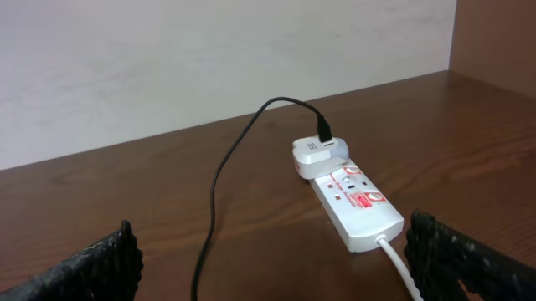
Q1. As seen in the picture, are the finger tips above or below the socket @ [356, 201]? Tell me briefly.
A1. In the picture, the finger tips are below the socket @ [356, 201].

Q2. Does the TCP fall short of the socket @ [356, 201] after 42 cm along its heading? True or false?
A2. false

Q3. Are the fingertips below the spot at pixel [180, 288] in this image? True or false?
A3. False.

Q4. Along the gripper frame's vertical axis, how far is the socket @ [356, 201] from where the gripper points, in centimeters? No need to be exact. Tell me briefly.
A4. Move 11 cm down.

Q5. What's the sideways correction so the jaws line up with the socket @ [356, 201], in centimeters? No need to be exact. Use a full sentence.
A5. I need to move sideways to line up with the socket @ [356, 201], and the move is 10 cm to the right.

